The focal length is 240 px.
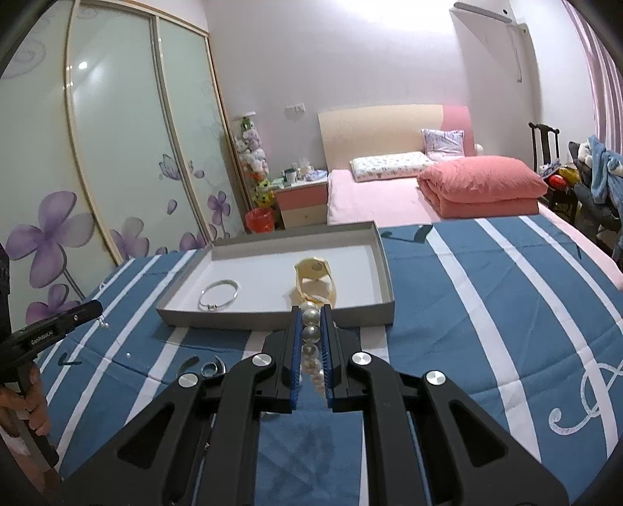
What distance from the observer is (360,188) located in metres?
1.614

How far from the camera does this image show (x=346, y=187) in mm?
1697

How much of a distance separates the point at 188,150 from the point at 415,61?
2.130 metres

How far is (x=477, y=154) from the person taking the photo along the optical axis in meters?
1.778

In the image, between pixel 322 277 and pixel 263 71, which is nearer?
pixel 322 277

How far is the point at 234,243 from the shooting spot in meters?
0.461

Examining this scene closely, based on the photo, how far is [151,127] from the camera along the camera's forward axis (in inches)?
43.26

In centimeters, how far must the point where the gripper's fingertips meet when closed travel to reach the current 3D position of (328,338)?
3.4

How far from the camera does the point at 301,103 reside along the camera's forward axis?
6.243ft

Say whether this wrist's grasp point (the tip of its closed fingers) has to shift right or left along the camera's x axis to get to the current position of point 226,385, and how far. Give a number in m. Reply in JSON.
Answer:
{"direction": "left", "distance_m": 0.028}

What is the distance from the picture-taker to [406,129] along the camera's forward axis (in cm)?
184.1

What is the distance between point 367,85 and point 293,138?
2.845ft

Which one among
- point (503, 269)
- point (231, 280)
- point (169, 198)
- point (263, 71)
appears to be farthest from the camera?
point (263, 71)

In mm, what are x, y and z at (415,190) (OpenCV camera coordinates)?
(675, -404, 1424)

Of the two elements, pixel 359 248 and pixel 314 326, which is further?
pixel 359 248

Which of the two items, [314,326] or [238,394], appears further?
[314,326]

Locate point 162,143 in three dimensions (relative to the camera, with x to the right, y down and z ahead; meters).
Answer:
(-0.961, -0.709, 1.218)

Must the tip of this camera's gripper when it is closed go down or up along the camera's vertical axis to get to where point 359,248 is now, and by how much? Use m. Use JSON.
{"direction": "up", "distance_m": 0.044}

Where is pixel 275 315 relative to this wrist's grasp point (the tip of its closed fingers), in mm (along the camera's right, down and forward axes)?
(-41, 33, 128)

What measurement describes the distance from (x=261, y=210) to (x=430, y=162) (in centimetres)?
151.8

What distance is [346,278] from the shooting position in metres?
0.337

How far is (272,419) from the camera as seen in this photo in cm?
17.8

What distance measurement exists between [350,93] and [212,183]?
57.07 inches

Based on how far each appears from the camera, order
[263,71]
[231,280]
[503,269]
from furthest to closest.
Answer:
[263,71] → [231,280] → [503,269]

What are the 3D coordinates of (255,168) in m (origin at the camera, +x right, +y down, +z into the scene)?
(-0.506, -0.761, 2.039)

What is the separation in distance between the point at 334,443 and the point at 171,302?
1.028 feet

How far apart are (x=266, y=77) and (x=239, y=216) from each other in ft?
4.591
